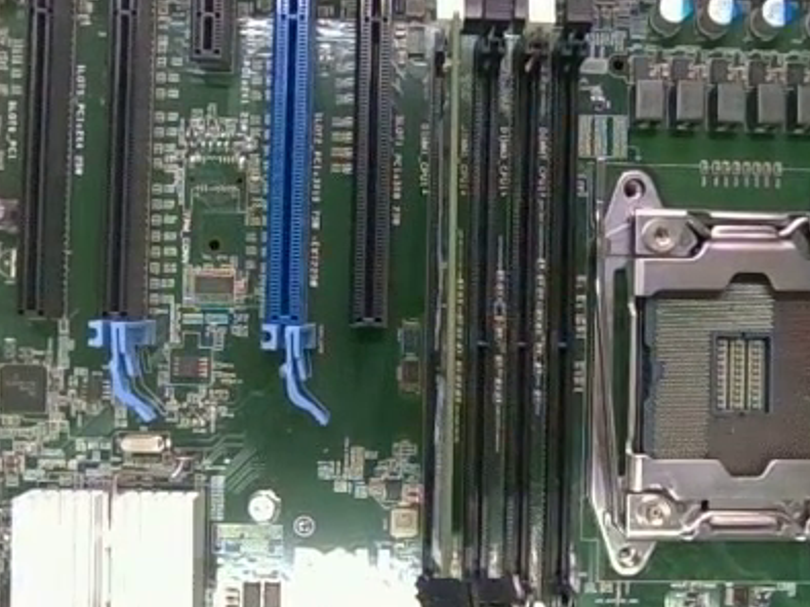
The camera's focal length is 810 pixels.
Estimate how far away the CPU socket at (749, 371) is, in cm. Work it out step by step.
True span: about 8.3 cm
Opposite edges: (748, 537), (751, 213)
Span in the image = sqrt((751 - 748)^2 + (537 - 213)^2) = 324 px
Depth = focal length * true span / span in the image = 810 * 8.3 / 324 = 20.8 cm
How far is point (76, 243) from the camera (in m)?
0.204
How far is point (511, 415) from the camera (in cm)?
20.6
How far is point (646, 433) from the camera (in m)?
0.205
